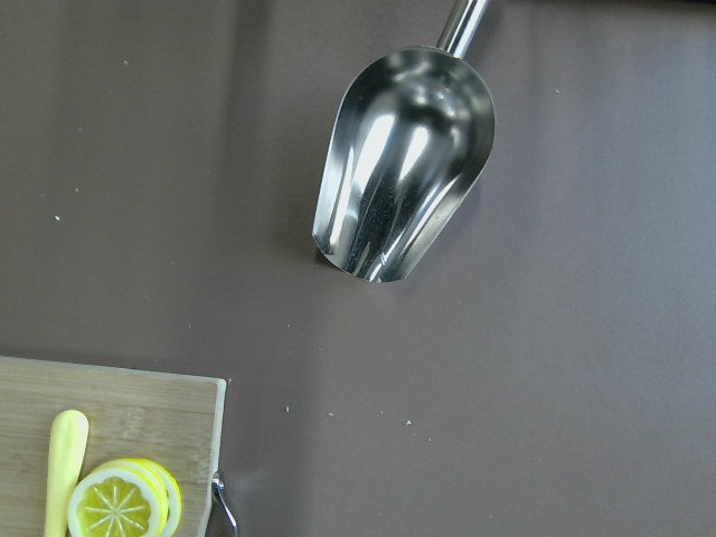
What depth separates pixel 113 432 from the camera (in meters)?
0.331

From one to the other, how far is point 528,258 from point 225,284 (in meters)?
0.205

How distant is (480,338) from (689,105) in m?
0.213

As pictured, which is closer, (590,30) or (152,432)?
(152,432)

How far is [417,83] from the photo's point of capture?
31.9 cm

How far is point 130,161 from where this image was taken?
0.359 meters

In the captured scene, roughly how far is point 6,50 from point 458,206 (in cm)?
33.7

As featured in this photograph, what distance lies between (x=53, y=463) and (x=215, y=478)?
3.95 inches

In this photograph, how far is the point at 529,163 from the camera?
0.351 meters

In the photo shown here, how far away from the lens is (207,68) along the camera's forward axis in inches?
14.22

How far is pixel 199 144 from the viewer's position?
35.8 cm

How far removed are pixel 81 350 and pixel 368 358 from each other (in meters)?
0.195

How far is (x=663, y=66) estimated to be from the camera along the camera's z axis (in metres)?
0.353

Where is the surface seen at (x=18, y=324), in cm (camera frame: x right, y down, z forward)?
(-23.3, 4.0, 35.3)

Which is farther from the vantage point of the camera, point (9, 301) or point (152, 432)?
point (9, 301)

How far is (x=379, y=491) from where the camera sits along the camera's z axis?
1.115 feet

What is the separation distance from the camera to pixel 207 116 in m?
0.359

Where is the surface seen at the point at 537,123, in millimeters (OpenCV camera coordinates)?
(121, -98, 352)

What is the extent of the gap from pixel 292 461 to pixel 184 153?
0.222m

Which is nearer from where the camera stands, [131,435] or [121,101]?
[131,435]

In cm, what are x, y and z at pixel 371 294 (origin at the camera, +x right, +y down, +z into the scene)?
(0.8, 1.9, 34.8)
